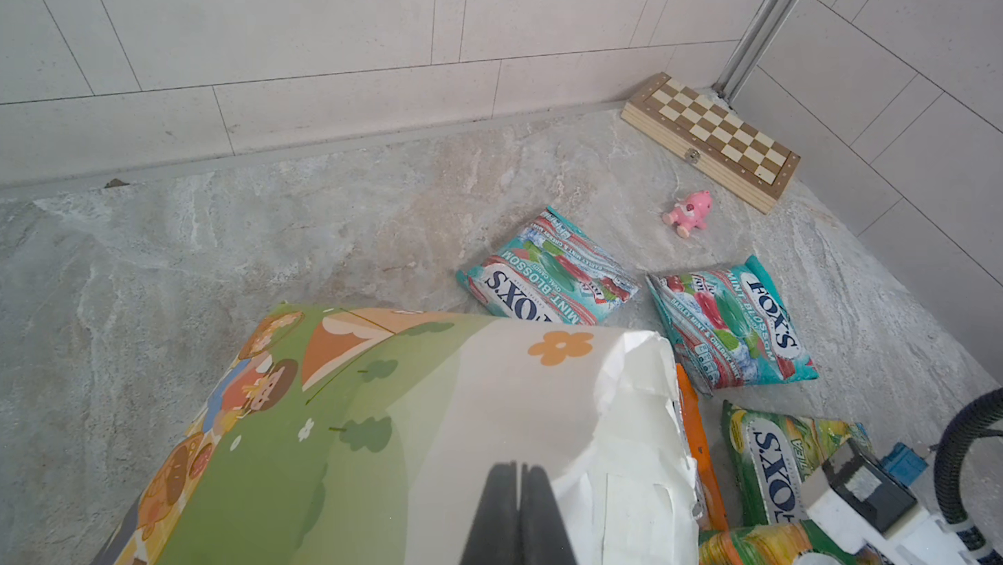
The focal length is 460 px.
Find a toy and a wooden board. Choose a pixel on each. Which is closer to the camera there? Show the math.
Toy: pixel (689, 214), depth ≈ 57.7 cm
Wooden board: pixel (689, 122), depth ≈ 67.9 cm
Depths: 57.7 < 67.9
Closer to the camera: toy
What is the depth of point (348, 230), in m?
0.483
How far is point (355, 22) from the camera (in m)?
0.490
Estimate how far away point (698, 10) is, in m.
0.693
